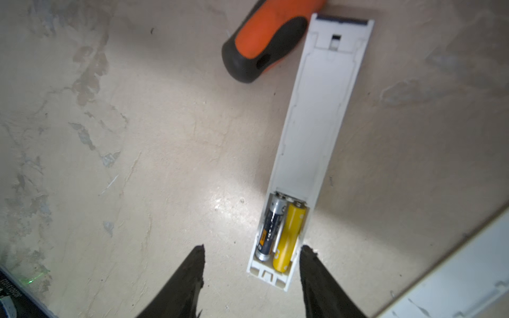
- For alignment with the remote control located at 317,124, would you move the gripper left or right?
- Right
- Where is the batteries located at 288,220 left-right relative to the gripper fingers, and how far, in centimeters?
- Right by 2.3 centimeters
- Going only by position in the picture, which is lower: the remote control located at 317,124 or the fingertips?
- The fingertips
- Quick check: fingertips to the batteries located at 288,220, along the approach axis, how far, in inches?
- 0.8 inches
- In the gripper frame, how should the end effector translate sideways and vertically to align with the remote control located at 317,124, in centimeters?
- Right by 3.7 centimeters, up by 5.9 centimeters
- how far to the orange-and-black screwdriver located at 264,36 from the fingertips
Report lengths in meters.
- 0.110 meters
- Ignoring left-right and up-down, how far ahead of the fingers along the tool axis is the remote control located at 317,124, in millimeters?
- 32 millimeters
